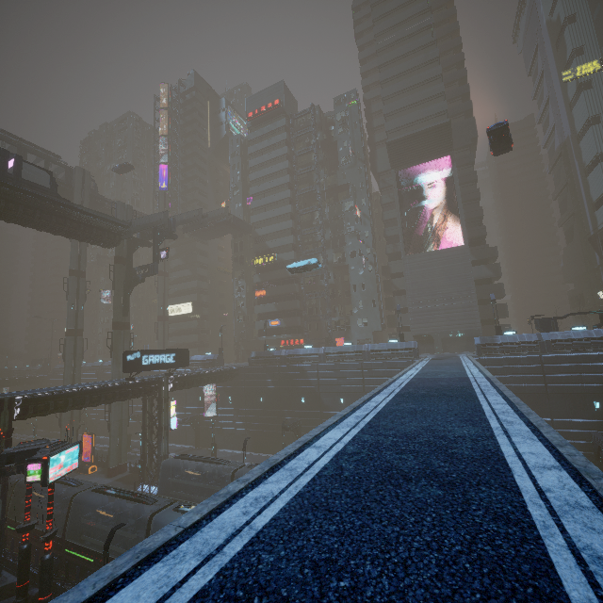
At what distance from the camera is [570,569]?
8.41 feet

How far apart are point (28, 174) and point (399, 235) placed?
55.9 metres

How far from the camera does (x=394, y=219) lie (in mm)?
52188

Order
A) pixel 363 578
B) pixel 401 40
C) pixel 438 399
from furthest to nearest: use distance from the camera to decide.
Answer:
pixel 401 40
pixel 438 399
pixel 363 578

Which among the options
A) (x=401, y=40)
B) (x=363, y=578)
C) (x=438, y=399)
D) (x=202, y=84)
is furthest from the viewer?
(x=202, y=84)

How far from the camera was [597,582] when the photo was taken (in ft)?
7.91

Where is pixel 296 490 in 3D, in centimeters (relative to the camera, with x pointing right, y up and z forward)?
(-7, -271, 432)

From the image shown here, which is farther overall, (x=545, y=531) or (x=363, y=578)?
(x=545, y=531)

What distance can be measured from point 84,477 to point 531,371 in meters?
52.8

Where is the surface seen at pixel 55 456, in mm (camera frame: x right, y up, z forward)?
(-13496, -8490, 16516)

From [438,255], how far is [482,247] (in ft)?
22.5

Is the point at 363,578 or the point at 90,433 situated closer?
the point at 363,578

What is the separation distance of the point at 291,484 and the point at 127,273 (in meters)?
44.2

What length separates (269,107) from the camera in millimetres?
59594

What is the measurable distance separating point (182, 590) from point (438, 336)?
46.5m

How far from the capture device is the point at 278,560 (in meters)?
2.91

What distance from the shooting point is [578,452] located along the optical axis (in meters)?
4.95

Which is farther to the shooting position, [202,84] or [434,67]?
[202,84]

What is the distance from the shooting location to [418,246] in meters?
64.8

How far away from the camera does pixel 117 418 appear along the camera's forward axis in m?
38.3

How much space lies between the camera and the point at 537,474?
433 cm

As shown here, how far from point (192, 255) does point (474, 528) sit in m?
71.7

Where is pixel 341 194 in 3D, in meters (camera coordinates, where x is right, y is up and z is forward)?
(7.53, 20.12, 56.72)
